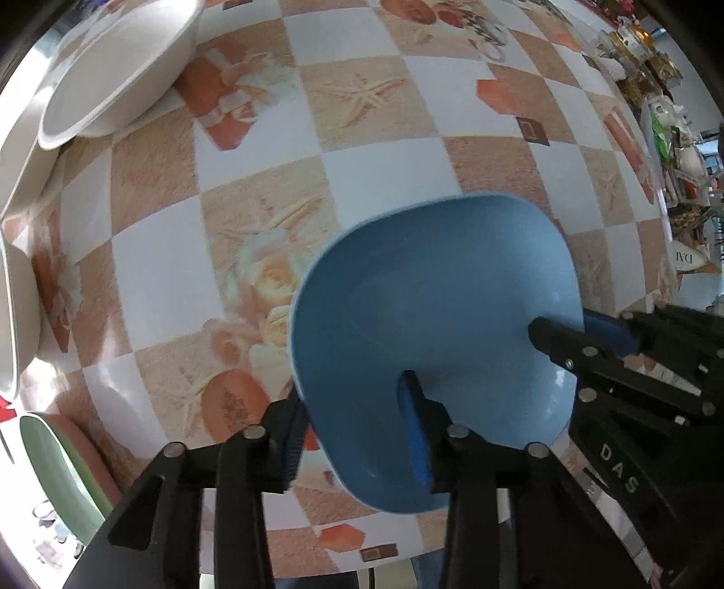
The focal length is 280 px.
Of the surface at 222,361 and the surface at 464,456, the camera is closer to the surface at 464,456.
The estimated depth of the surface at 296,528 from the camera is 15.2 centimeters.
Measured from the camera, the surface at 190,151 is 13.1 centimeters away.
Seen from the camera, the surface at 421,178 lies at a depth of 14.7 centimeters.
